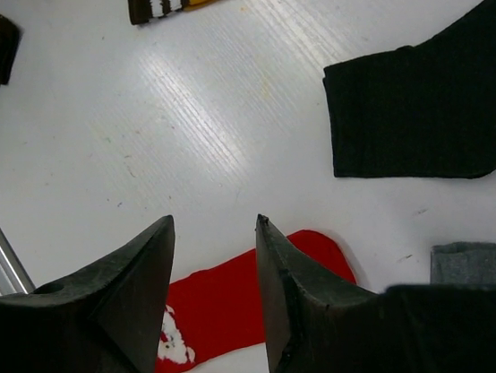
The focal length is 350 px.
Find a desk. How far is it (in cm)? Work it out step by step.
Pixel: (157, 120)
Edge pixels: (219, 2), (219, 263)
Span in pixels = 263 - 2 = 261 px
Actual span ≈ 23.3 cm
Depth = focal length · actual span / span in pixels = 350 · 23.3 / 261 = 31.2 cm
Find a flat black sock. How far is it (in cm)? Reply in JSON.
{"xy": [416, 111], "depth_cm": 24.5}
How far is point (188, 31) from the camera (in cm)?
31.9
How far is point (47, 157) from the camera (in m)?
0.407
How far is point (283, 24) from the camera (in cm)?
28.4
